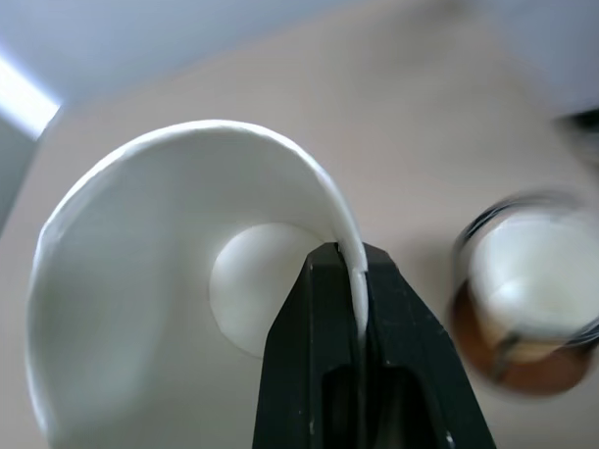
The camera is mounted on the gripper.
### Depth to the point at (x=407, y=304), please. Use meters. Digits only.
0.065

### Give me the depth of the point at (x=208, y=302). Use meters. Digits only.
0.136

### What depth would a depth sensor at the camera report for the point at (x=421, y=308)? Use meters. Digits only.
0.065

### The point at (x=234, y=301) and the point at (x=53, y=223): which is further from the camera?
point at (x=234, y=301)

